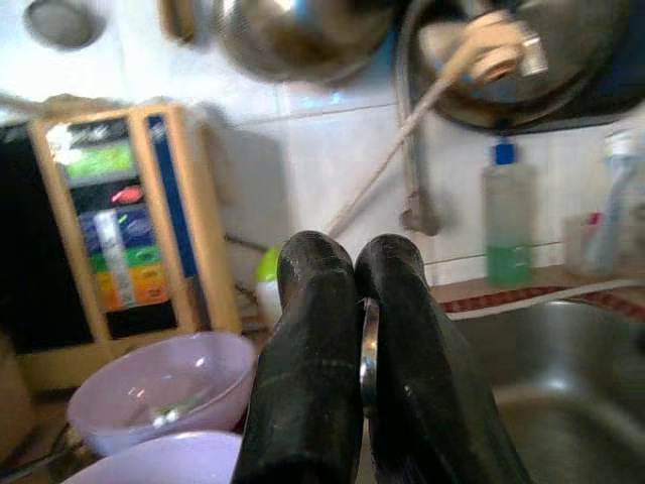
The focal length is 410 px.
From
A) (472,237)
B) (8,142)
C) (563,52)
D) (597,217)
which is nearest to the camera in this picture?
(8,142)

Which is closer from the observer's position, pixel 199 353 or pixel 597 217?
pixel 199 353

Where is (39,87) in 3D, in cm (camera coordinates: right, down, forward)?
(-35.8, -19.2, 50.7)

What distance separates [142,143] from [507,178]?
1.463 ft

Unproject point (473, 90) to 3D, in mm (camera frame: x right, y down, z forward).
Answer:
(183, -185, 500)

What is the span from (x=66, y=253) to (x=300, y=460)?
418 millimetres

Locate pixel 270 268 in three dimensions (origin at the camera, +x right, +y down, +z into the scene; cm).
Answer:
(-6.4, 3.4, 47.9)

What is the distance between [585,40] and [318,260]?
0.554m

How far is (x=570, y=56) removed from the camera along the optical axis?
484mm

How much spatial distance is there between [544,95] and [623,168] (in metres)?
0.136

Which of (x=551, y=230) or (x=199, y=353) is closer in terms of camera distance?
(x=199, y=353)

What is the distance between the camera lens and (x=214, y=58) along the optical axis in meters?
0.526

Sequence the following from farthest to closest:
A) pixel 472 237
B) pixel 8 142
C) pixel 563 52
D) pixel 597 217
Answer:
pixel 472 237
pixel 597 217
pixel 563 52
pixel 8 142

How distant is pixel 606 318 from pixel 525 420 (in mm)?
165

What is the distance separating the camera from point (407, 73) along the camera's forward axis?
0.523 meters

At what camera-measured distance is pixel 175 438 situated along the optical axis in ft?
0.824

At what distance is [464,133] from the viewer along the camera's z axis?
22.73 inches

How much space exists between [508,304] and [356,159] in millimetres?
282

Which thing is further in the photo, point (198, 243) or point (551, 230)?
point (551, 230)

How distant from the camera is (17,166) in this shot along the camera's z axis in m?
0.374

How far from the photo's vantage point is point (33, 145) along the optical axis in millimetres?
371

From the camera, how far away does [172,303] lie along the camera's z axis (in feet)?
1.346

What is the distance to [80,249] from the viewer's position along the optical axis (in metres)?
0.391
